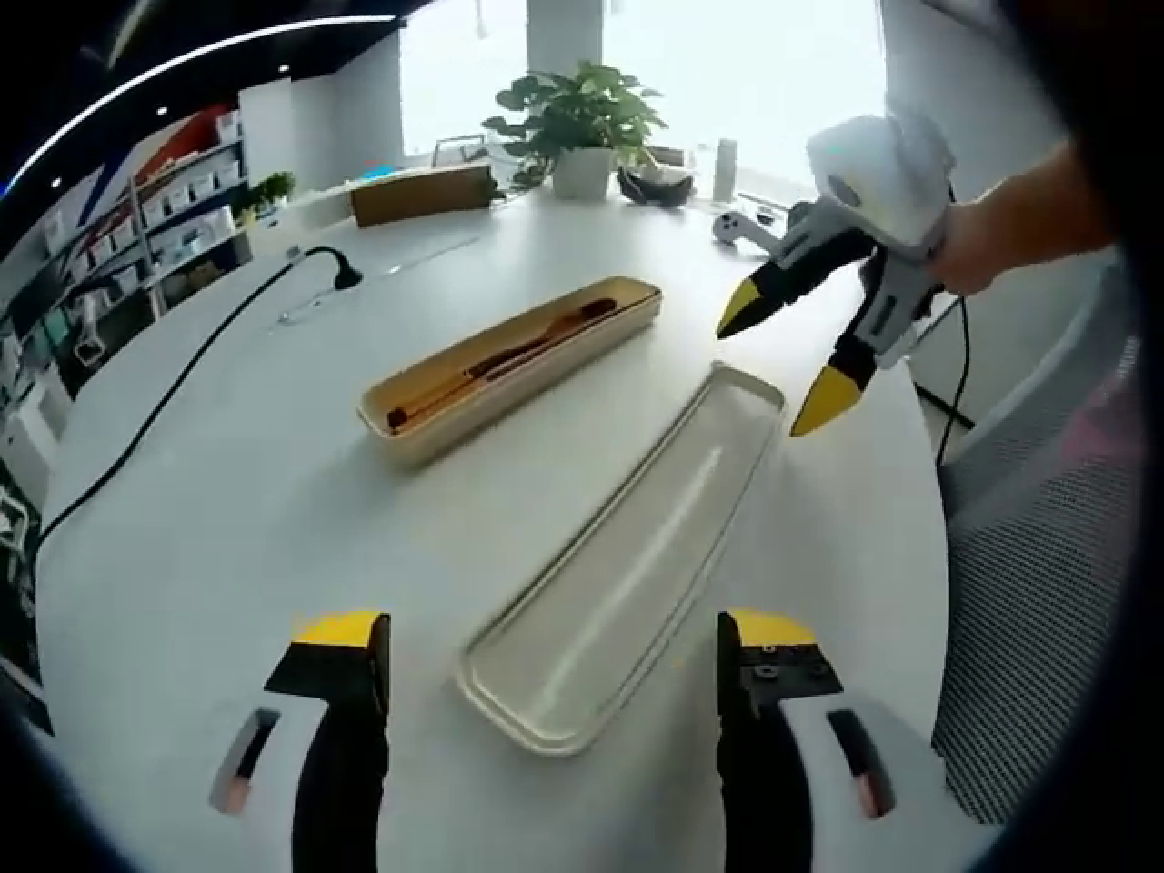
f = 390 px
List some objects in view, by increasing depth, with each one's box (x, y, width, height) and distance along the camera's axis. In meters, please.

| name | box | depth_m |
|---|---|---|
| white plastic tray lid | [458, 367, 324, 388] | 0.122 |
| beige cutlery box | [358, 276, 304, 190] | 0.197 |
| white game controller | [711, 211, 69, 42] | 0.515 |
| brown cardboard box | [351, 162, 144, 65] | 0.628 |
| black bowl | [617, 167, 78, 40] | 0.723 |
| white cylindrical bottle | [713, 138, 25, 66] | 0.862 |

